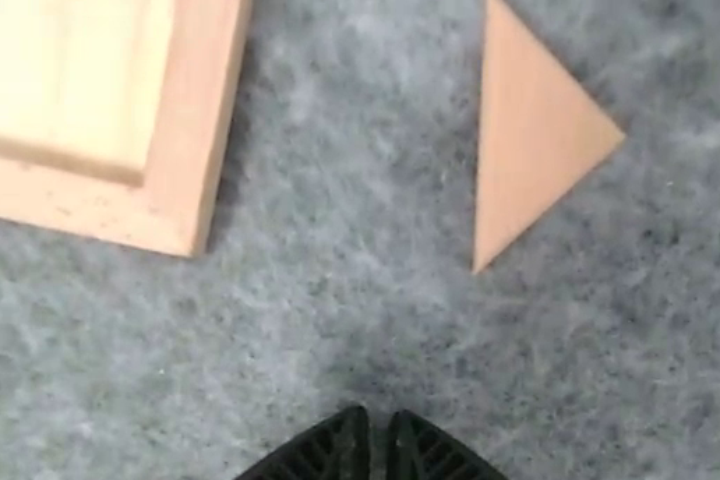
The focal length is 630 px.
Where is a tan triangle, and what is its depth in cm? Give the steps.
Pixel: (533, 131)
Edge pixels: (479, 132), (623, 139)
Size in pixels = sqrt((623 - 479)^2 + (139 - 132)^2) = 144 px
Actual size ≈ 2.5 cm
Distance = focal length * actual size / size in pixels = 630 * 2.5 / 144 = 10.9 cm
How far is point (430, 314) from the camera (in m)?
0.121
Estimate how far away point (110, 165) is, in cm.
10.9
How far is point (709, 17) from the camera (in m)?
0.120
